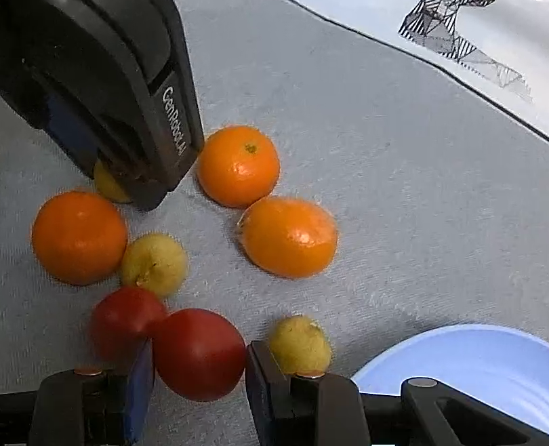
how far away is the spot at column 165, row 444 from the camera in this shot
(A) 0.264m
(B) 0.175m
B
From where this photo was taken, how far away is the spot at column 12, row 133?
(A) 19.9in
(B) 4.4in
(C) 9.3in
C
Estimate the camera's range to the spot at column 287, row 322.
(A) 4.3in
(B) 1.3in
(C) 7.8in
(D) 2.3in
C
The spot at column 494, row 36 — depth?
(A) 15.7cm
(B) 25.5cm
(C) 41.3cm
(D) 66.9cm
C
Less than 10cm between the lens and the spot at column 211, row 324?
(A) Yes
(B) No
B
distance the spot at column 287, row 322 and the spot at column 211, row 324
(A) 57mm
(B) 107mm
A
